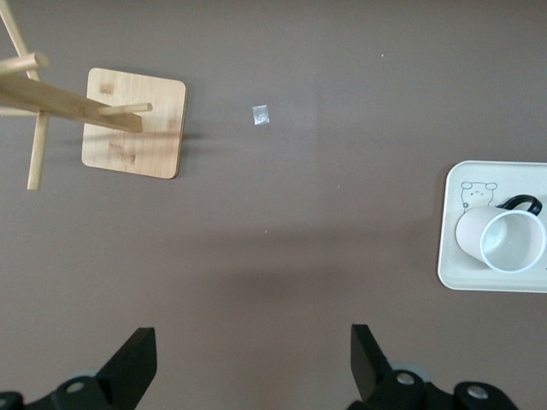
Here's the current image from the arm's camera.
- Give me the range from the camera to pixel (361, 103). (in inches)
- 21.1 inches
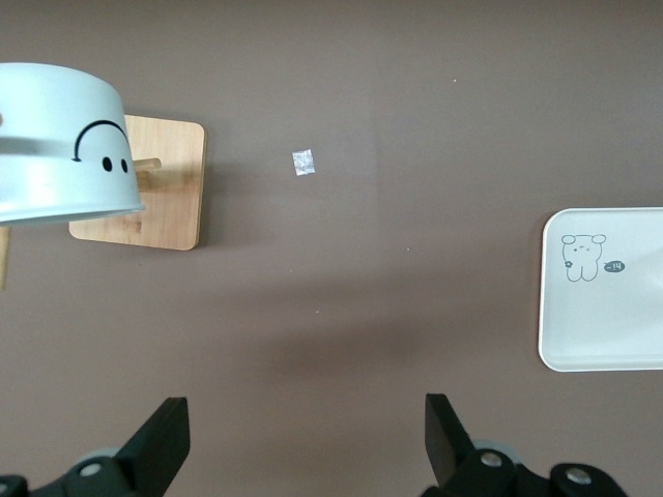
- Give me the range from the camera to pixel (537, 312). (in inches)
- 21.1 inches
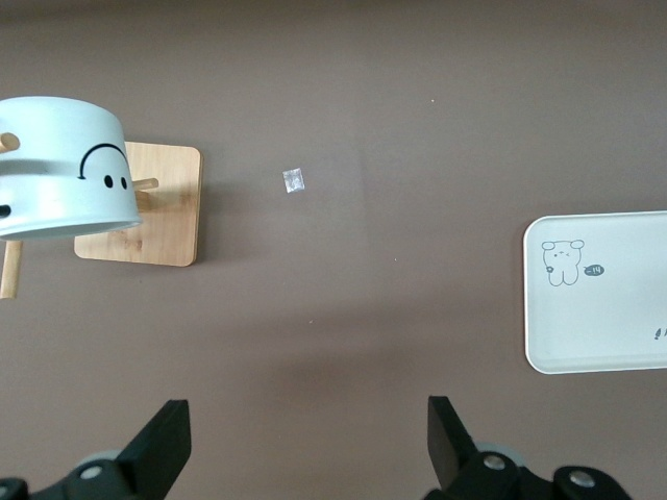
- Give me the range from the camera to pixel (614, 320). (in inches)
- 22.0 inches
